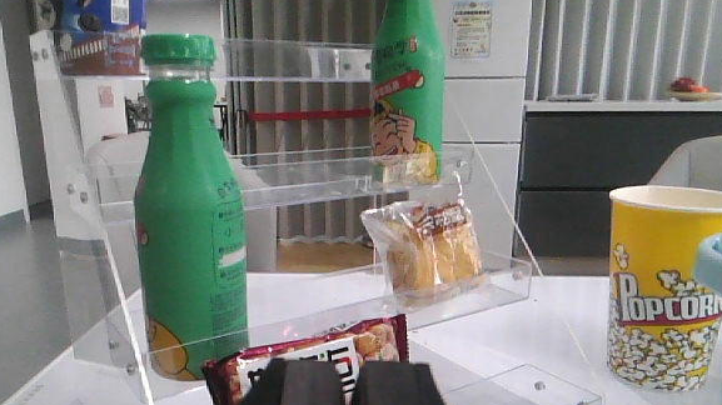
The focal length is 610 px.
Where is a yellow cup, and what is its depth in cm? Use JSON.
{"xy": [665, 318], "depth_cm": 55.7}
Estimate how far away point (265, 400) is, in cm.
9.9
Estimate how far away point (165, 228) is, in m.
0.364
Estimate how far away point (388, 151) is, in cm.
54.6
